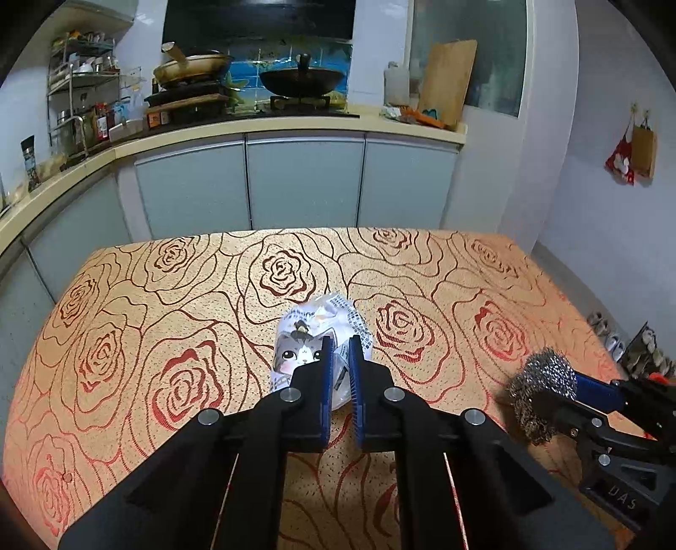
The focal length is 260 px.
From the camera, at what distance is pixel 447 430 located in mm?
66

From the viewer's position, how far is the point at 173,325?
0.186 metres

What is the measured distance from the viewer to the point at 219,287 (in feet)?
0.743

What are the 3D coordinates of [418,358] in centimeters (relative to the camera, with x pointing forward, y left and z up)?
(18.1, -6.0, -5.8)

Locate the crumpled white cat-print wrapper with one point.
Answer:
(314, 339)

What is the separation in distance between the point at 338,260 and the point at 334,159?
1.935 ft

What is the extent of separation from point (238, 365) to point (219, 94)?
858 mm

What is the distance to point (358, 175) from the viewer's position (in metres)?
0.794

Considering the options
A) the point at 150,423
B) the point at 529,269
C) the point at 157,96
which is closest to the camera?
the point at 150,423

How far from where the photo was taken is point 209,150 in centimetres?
61.7

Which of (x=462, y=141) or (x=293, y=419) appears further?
(x=462, y=141)

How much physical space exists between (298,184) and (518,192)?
2.340 ft

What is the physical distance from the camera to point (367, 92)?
3.504 feet

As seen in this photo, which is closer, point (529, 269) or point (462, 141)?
point (529, 269)

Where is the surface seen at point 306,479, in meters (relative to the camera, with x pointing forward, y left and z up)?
(0.113, 0.017, -0.109)

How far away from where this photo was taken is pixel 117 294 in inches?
8.03

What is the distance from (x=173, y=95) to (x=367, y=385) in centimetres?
96.9

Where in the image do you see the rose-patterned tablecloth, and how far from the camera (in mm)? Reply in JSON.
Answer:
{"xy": [168, 296], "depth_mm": 210}

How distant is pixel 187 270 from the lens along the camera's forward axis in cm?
24.2
